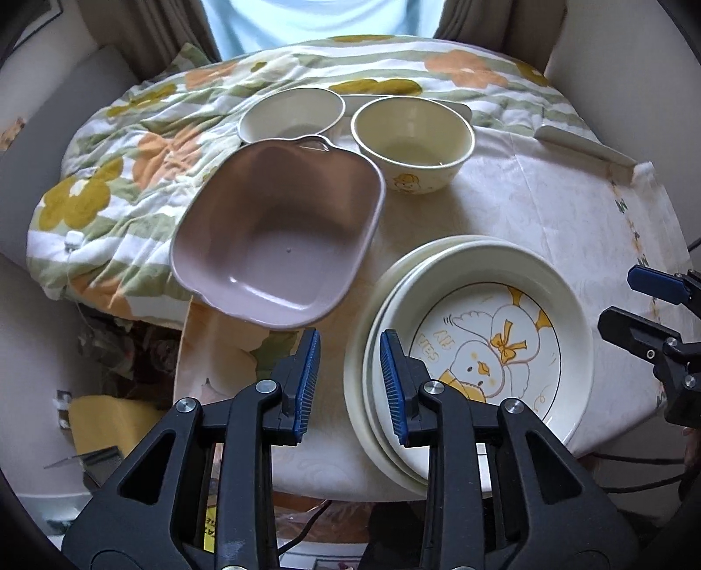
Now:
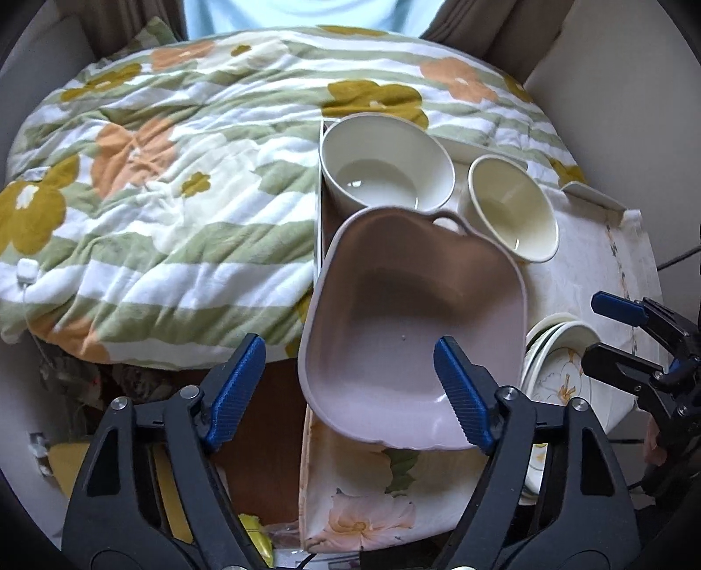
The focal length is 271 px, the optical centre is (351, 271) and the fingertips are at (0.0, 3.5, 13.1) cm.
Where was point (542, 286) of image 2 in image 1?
[482, 221]
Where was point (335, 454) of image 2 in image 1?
[215, 346]
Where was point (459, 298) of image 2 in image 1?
[346, 218]
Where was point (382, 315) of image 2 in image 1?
[277, 233]
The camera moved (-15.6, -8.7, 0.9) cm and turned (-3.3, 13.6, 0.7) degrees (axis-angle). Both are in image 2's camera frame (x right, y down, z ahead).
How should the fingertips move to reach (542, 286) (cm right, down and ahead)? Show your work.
In image 1: (482, 221)
Lens distortion: too large to triangulate
Depth by eye: about 26.7 cm
Right of the camera: about 23.0 cm
Down from the camera: about 1.8 cm
From the fingertips = (right, down, depth) - fingertips = (23.0, 1.8, 26.7) - (0.0, 3.5, 13.1) = (23.0, -1.7, 13.6) cm
Between the fingers? no
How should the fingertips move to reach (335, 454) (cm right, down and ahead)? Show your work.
In image 1: (215, 346)
Lens distortion: too large to triangulate
Depth by eye: about 17.0 cm
Right of the camera: about -1.2 cm
Down from the camera: about 13.8 cm
From the fingertips = (right, down, depth) - fingertips = (-1.2, 13.8, 17.0) - (0.0, 3.5, 13.1) = (-1.2, 10.3, 3.9) cm
Between the fingers? no
